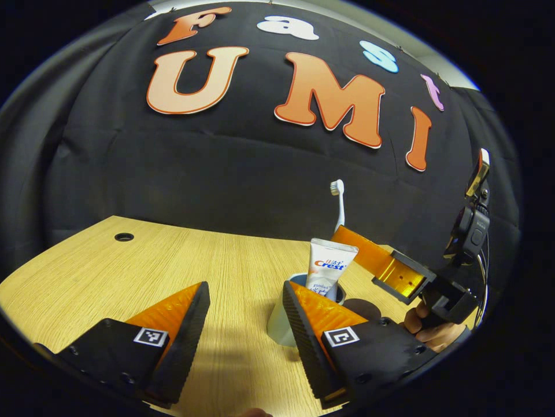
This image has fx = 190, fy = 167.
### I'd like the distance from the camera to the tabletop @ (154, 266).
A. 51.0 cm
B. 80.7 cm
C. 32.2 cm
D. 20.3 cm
C

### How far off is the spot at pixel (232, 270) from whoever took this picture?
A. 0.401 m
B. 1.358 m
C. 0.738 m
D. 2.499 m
A

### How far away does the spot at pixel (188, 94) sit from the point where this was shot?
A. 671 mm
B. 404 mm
B

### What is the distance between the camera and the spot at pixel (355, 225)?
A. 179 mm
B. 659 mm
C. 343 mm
B

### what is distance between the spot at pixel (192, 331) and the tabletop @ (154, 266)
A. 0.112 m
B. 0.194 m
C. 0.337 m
C

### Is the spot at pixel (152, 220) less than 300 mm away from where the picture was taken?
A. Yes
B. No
B

